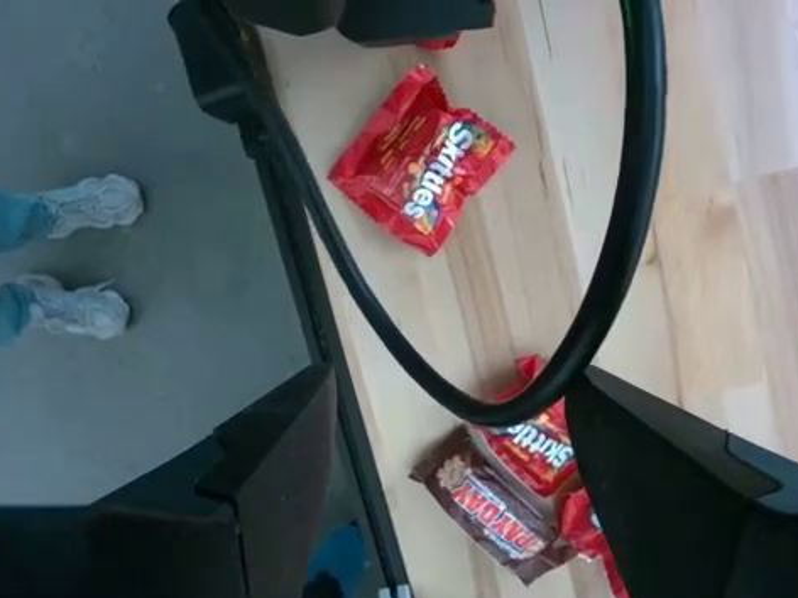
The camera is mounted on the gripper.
Question: How long is the brown candy near [504, 524] at its longest point, in cm?
Answer: 9.6 centimetres

Question: Exceeds 2 centimetres in width: the brown candy near [504, 524]?
Answer: Yes

Question: Edge to edge, how wide is the red packet near [425, 154], in cm?
Answer: 6.7 centimetres

Question: Depth of the red packet near [425, 154] from the viewer, in cm?
Answer: 28.7 centimetres

